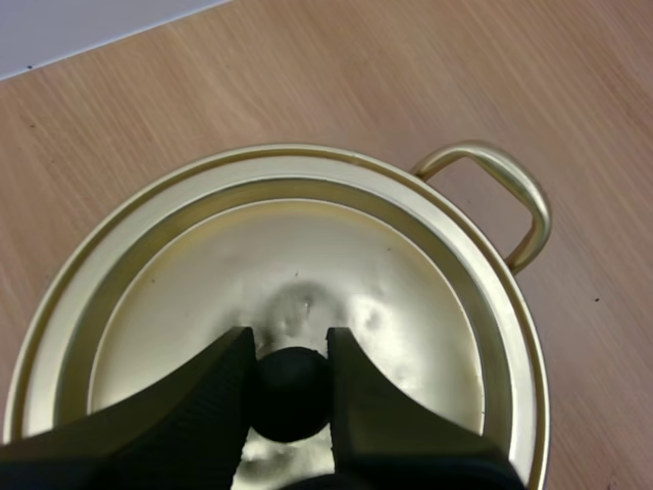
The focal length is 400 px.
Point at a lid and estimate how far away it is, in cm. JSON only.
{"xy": [289, 240], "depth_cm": 14.5}
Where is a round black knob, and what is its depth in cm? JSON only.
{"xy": [289, 402], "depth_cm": 10.9}
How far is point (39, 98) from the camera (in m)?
0.220
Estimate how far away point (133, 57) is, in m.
0.232
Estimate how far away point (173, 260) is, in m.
0.139
